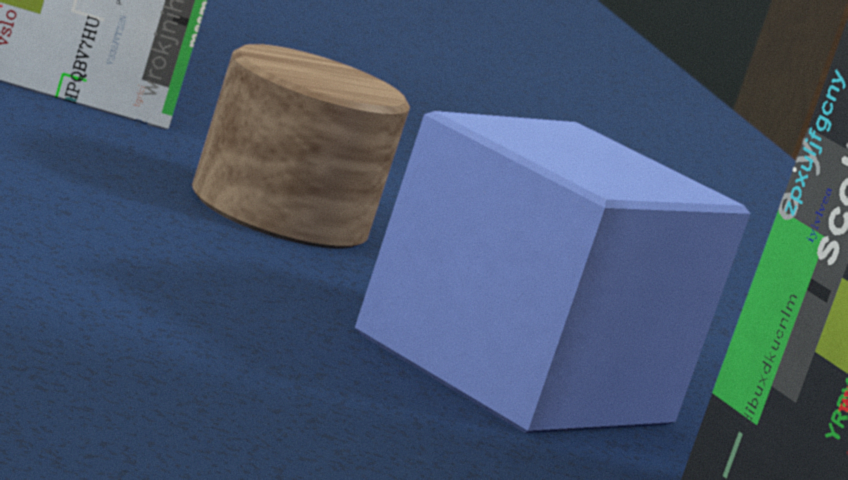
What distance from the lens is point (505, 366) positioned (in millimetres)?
549

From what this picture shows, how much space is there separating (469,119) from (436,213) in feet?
0.069

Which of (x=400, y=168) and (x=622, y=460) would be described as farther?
(x=400, y=168)

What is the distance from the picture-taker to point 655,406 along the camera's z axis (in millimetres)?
575

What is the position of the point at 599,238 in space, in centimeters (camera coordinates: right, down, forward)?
(3.4, 0.0, 53.6)

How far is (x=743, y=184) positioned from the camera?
2.816 ft

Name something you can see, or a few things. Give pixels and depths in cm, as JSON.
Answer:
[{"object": "cylinder", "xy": [300, 146], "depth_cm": 62.1}]

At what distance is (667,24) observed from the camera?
4.954m

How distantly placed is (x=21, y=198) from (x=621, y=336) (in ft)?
0.441

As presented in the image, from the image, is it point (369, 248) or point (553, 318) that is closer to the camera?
point (553, 318)

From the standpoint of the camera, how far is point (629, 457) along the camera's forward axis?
553 millimetres

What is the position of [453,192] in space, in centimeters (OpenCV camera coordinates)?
(0.6, -1.0, 55.8)

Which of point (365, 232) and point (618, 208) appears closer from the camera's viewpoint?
point (618, 208)

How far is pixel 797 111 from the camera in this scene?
8.814ft

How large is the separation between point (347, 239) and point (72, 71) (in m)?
0.095

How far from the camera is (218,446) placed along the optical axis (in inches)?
19.06

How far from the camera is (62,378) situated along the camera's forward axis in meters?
0.492

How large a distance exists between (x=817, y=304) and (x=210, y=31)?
35.8cm
